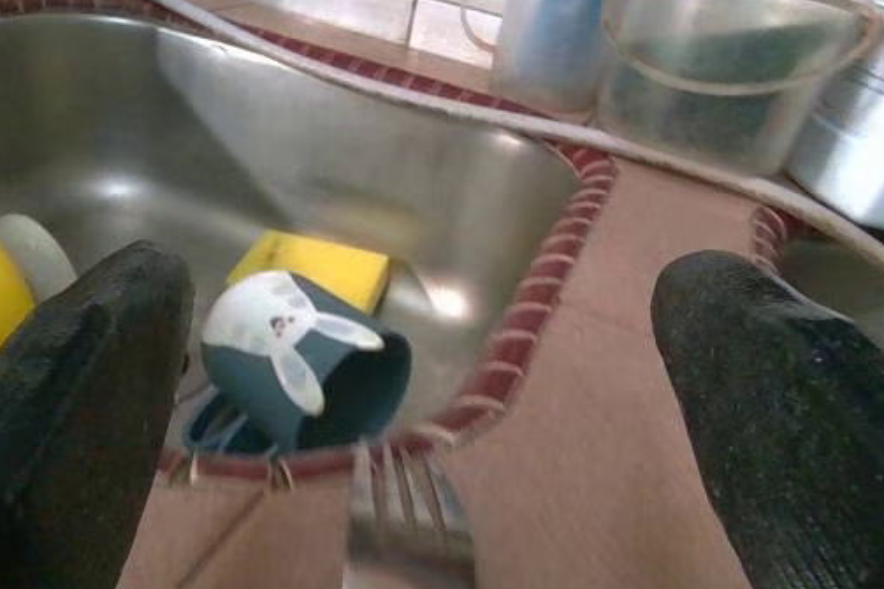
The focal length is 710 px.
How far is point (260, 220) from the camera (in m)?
0.51
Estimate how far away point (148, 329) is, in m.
0.08
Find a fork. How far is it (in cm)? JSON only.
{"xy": [406, 575], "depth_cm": 13.5}
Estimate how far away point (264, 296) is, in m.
0.36
